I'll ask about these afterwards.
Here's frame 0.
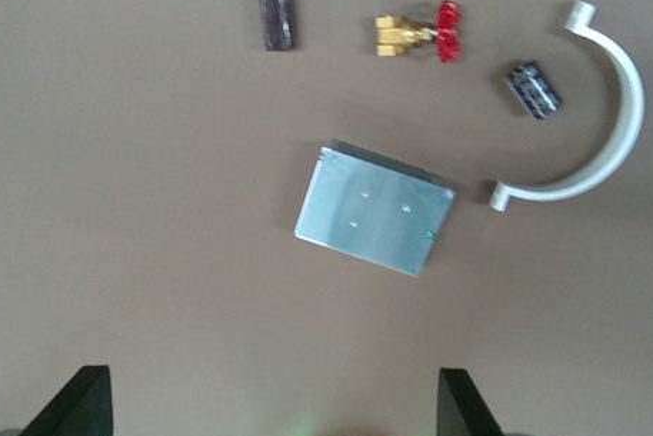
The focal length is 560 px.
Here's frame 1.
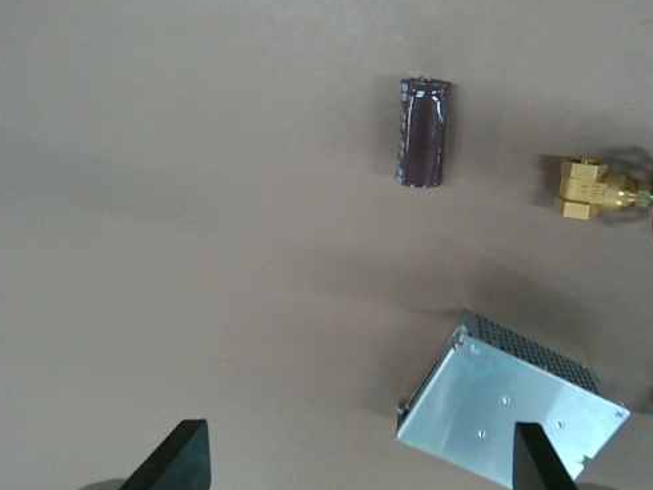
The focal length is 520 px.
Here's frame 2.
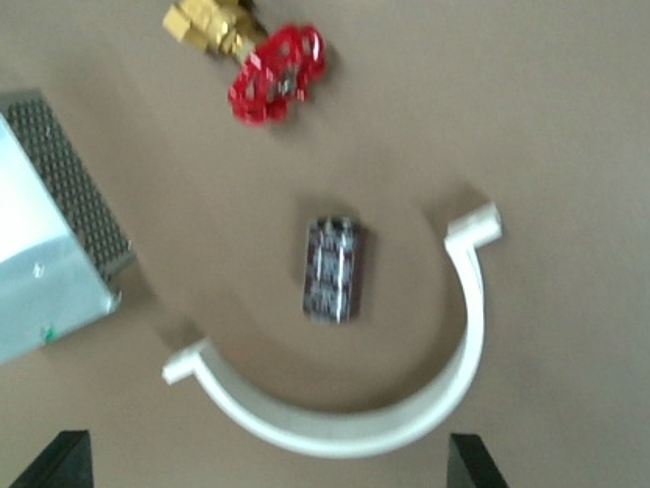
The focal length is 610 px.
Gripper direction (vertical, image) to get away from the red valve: down.
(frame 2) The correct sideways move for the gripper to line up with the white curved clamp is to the right.
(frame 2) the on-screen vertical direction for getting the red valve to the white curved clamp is down
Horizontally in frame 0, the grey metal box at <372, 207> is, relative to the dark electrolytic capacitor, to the left.
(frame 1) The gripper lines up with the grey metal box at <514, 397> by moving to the right.
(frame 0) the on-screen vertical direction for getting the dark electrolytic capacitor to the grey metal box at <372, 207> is down
